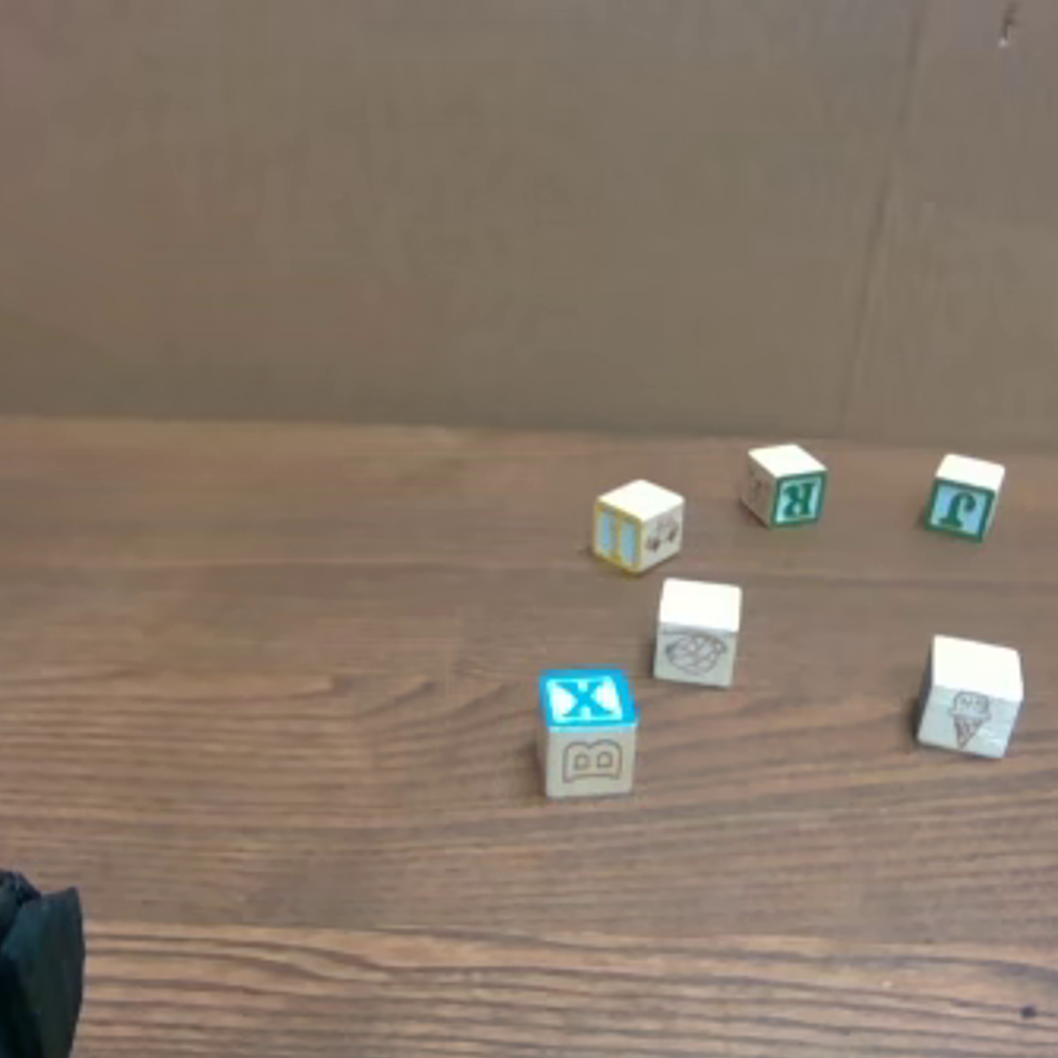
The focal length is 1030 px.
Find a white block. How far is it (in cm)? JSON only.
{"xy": [696, 604], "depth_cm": 39.8}
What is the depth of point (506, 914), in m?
0.304
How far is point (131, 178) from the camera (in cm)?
57.4
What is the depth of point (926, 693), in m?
0.373
